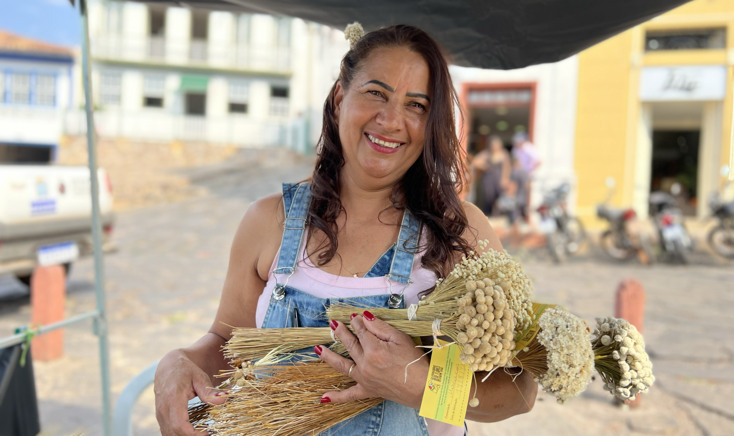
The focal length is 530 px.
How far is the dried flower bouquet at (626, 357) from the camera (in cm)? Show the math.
Edges: (606, 317), (634, 398)
Real span: about 19.9 cm
Apparent span = sqrt((634 - 606)^2 + (398 - 317)^2) = 86 px
Depth = focal length * real span / apparent span = 530 * 19.9 / 86 = 122.6 cm
